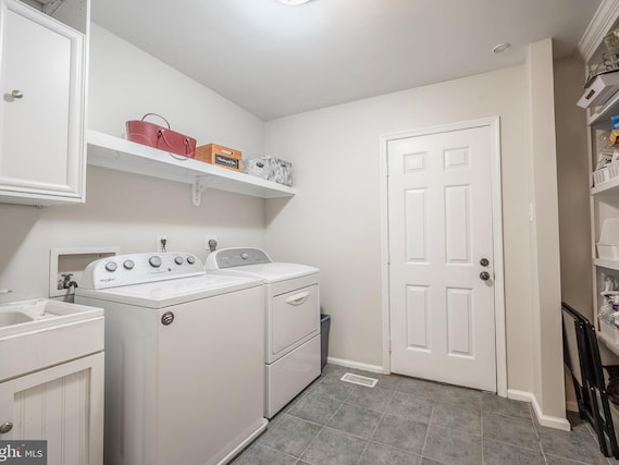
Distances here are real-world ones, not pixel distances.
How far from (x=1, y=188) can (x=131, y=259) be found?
0.63m

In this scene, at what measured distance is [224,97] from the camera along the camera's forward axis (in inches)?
101

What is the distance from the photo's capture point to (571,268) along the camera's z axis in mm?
1844

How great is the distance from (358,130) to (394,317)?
67.1 inches

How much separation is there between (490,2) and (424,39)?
0.38 m

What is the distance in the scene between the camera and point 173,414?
4.12 feet

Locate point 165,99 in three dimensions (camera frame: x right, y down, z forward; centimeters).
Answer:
(-104, -96, 209)

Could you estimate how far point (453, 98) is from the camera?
221 cm

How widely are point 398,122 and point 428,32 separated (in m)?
0.76

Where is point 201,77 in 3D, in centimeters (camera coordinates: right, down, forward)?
(-85, -123, 228)

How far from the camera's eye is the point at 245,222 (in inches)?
110

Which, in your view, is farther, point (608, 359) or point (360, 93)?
point (360, 93)

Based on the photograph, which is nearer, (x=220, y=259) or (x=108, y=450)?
(x=108, y=450)

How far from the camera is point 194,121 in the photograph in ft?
7.55

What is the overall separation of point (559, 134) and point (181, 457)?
9.56 ft

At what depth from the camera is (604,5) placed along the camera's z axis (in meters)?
1.44

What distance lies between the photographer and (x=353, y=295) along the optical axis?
258 centimetres

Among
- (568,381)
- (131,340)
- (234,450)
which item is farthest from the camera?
(568,381)

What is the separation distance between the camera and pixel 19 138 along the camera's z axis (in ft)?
3.73

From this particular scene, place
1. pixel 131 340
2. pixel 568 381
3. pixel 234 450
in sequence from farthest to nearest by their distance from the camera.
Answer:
pixel 568 381
pixel 234 450
pixel 131 340

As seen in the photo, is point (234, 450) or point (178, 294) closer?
point (178, 294)

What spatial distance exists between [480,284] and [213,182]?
2.22m

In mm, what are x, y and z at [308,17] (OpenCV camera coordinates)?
(-2, -1227, 1617)
